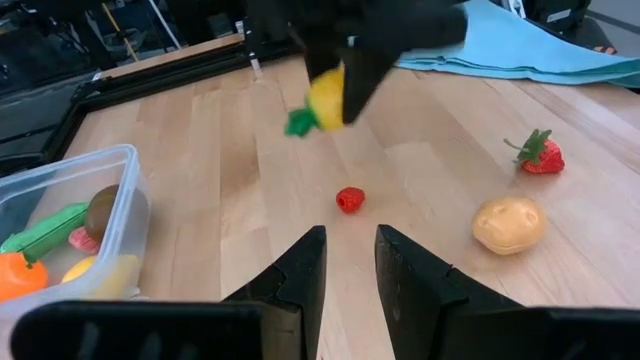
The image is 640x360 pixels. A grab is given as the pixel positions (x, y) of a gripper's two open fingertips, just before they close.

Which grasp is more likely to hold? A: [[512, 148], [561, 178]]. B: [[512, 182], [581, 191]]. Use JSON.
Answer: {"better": "A", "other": "misses"}

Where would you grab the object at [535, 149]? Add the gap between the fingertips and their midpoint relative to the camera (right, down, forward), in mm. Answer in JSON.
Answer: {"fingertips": [[509, 158], [572, 161]], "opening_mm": 51, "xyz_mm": [199, -21, 295]}

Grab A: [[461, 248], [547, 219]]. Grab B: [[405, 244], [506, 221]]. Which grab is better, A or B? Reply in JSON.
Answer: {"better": "A", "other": "finger_hits_object"}

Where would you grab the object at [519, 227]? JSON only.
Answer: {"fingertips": [[454, 237], [556, 232]]}

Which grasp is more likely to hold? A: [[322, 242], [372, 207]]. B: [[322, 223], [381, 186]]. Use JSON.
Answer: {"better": "B", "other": "misses"}

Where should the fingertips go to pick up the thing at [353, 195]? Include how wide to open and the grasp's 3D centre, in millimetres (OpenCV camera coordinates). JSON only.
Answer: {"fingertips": [[332, 189], [370, 220]], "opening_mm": 55, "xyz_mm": [26, 20, 307]}

